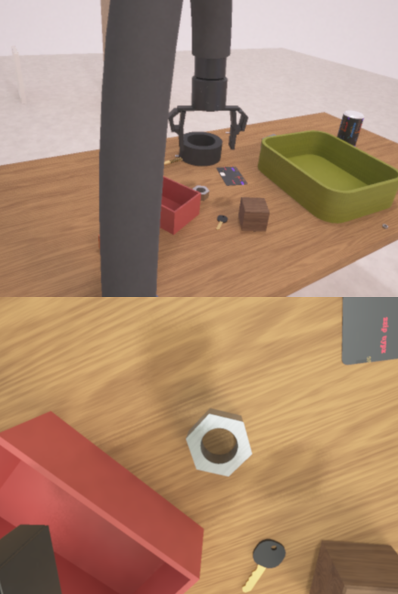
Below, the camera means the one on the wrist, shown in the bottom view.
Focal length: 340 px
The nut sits 0.194 metres from the camera.
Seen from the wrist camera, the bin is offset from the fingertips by 0.097 metres to the left.
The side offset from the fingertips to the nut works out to 0.010 metres to the left.
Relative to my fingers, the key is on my right.
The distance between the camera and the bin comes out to 0.224 metres.
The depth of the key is 0.230 metres.
